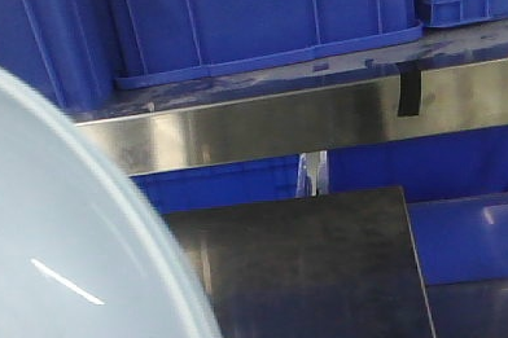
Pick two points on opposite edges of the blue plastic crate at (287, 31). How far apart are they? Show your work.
Physical size ≈ 32.9 cm
Edges: (118, 31), (420, 31)
Apparent size = 420 - 118 = 302 px
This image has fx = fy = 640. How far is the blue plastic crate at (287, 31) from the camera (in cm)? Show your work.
Depth = focal length · physical size / apparent size = 640 · 32.9 / 302 = 69.7 cm
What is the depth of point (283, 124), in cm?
57.7
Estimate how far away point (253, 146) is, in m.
0.593
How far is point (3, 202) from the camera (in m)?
0.148
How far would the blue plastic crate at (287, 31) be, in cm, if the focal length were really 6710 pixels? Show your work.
Depth = focal length · physical size / apparent size = 6710 · 32.9 / 302 = 731.0 cm
